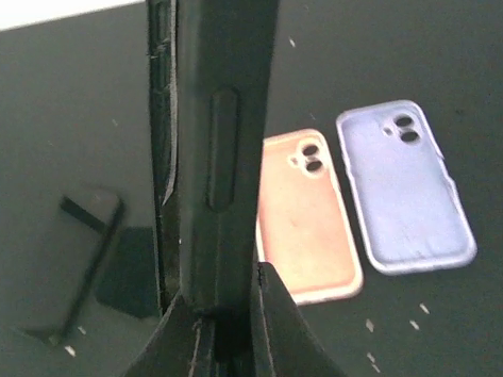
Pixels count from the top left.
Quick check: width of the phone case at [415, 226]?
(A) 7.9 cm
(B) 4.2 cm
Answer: (A) 7.9 cm
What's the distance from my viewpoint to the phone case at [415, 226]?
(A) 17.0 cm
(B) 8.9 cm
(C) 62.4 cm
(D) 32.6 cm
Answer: (D) 32.6 cm
